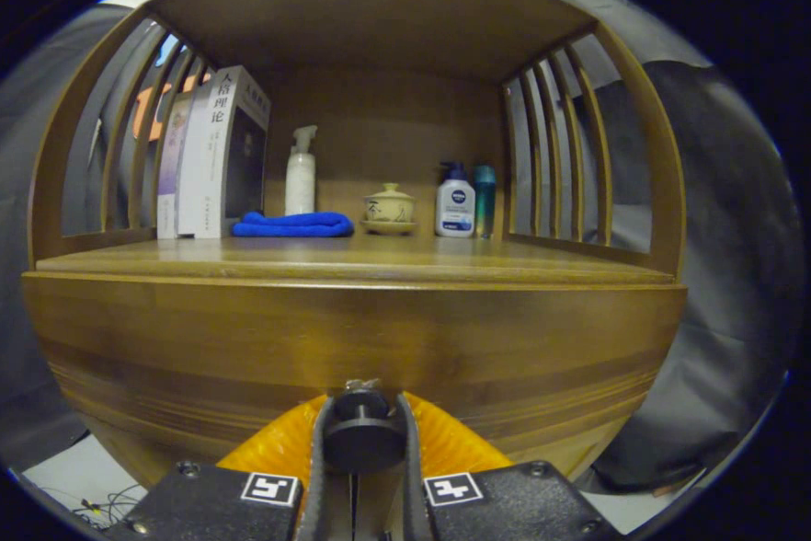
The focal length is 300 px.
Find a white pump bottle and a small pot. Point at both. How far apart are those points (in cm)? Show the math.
White pump bottle: at (302, 167), depth ≈ 40.1 cm
Small pot: at (388, 204), depth ≈ 38.5 cm
Difference in the image plane ≈ 14.5 cm
Depth difference = 40.1 - 38.5 = 1.6 cm
Straight-line distance = sqrt(difference in the image plane^2 + depth difference^2) = sqrt(14.5^2 + 1.6^2) = 14.6 cm
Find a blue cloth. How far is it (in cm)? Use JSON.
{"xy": [314, 224], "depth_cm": 33.0}
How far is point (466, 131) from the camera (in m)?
0.440
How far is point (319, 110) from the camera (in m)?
0.420
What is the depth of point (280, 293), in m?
0.123
